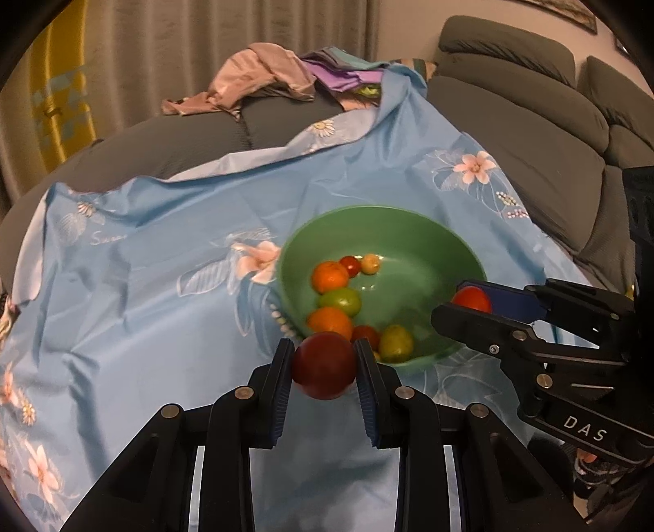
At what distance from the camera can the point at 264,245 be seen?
0.338 meters

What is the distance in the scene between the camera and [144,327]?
248mm

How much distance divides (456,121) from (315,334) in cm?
74.7

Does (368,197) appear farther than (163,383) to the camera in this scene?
Yes

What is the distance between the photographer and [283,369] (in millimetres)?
94

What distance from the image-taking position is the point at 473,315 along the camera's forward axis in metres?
0.101

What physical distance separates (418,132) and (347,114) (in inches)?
8.18

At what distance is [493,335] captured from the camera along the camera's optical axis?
9.0 centimetres

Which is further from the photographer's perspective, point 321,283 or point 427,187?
point 427,187

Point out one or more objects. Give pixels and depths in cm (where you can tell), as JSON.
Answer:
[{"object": "grey sofa", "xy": [523, 119]}, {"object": "green bowl", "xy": [433, 229], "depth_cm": 27.4}, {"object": "dark red round fruit", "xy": [323, 365], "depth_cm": 9.8}, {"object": "light blue flowered cloth", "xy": [155, 262], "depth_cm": 32.8}]

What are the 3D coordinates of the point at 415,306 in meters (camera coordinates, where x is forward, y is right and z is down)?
(0.284, 0.105, 0.030)

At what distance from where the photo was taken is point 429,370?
226 millimetres

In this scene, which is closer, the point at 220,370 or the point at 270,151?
the point at 220,370

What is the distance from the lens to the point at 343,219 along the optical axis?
11.55 inches

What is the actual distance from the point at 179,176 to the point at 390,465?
22.24 inches

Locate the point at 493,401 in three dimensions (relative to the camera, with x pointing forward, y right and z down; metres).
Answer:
(0.191, 0.169, 0.122)

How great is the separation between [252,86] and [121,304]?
0.503 metres

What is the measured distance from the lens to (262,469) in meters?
0.165
